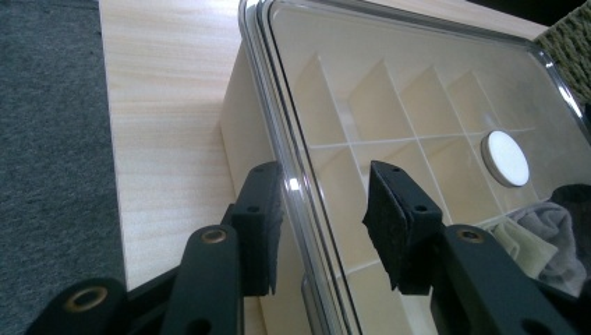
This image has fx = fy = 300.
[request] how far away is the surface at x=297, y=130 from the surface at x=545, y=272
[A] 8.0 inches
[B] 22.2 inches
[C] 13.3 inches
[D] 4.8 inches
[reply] [A] 8.0 inches
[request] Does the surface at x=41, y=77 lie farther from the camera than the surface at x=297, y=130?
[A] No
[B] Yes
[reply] [B] Yes
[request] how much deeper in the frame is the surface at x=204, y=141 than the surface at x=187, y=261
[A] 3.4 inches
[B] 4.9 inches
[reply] [B] 4.9 inches
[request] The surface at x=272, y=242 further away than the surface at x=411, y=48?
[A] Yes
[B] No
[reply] [B] No
